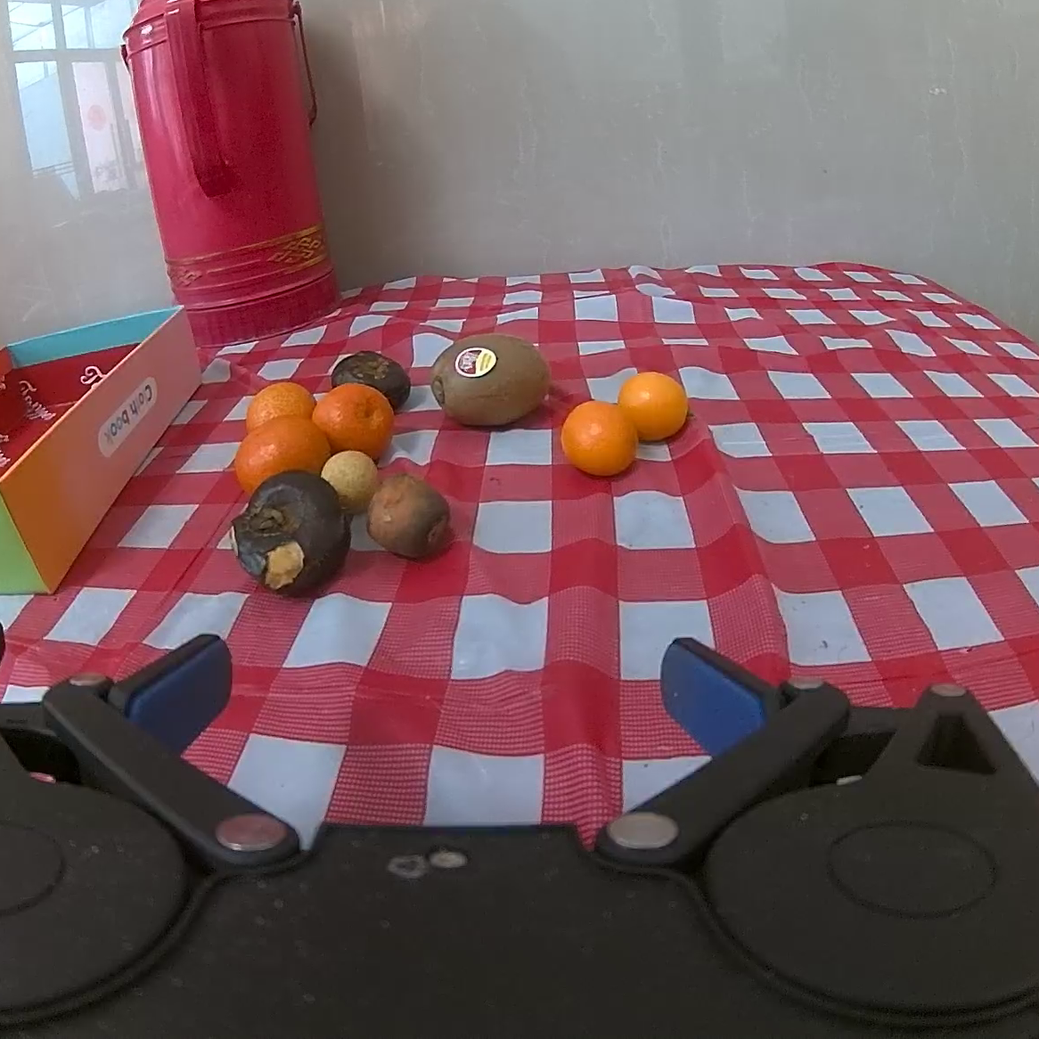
The camera sees the dark fruit at a depth of twenty-three centimetres.
Width-wise, the dark fruit comes in at four centimetres.
